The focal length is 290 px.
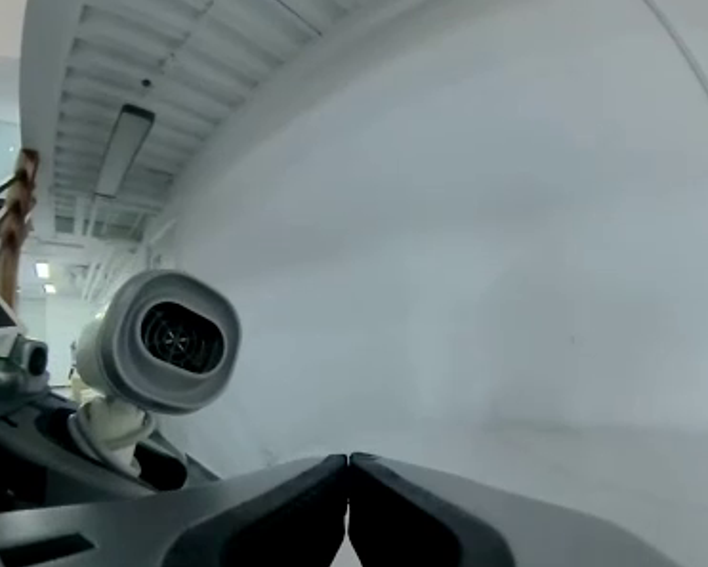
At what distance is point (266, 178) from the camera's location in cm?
127.8

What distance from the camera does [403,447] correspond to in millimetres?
781

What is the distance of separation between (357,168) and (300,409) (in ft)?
2.997

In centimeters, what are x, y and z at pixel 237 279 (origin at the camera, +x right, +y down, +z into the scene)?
(-57.1, -2.3, 136.3)

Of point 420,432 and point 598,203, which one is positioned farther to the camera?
point 420,432

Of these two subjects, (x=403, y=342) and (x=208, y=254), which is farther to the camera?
(x=208, y=254)

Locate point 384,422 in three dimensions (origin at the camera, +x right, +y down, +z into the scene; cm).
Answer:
(9.5, 42.9, 82.7)

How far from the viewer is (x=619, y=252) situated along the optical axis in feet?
1.674

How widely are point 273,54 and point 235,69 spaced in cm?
22.7

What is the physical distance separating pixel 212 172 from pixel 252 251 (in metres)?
0.753

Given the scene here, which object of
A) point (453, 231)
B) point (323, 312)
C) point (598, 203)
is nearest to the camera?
point (598, 203)

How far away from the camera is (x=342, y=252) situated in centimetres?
97.2

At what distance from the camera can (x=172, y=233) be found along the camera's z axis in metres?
1.973

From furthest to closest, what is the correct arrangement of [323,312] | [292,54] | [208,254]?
1. [208,254]
2. [292,54]
3. [323,312]

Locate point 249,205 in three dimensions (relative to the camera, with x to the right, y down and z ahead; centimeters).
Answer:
(-50.8, -38.5, 134.6)

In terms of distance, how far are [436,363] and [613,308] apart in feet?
1.498

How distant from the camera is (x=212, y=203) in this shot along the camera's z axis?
159.4cm

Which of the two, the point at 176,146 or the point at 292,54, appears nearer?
the point at 292,54

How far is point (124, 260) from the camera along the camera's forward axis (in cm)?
286.9

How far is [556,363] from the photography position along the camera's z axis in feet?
1.878

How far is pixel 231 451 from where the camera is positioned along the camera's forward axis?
136.9 cm

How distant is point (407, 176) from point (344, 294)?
1.394 feet

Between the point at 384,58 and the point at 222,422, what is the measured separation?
6.167 feet
